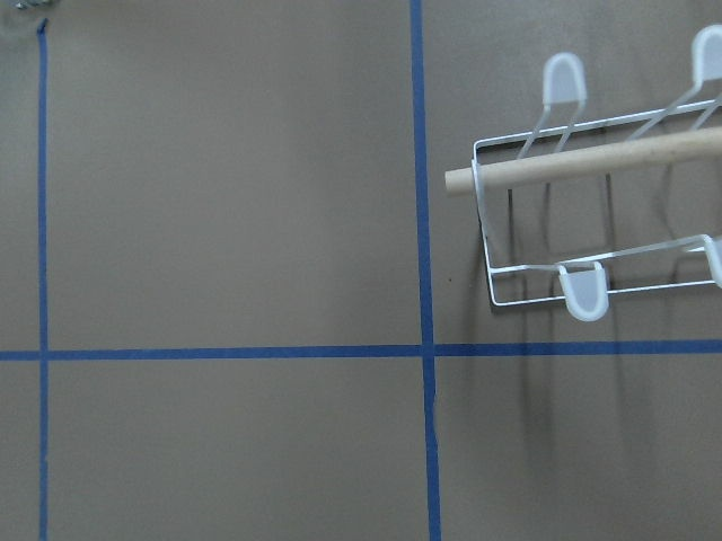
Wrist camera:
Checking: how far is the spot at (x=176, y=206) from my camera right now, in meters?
about 0.498 m
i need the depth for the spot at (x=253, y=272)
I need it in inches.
about 18.6 in
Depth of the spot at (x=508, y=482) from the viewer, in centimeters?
about 40.4 cm
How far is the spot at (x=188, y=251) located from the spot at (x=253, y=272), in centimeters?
about 7.0 cm
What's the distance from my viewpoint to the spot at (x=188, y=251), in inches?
about 19.4 in
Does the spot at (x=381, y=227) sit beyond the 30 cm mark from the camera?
yes
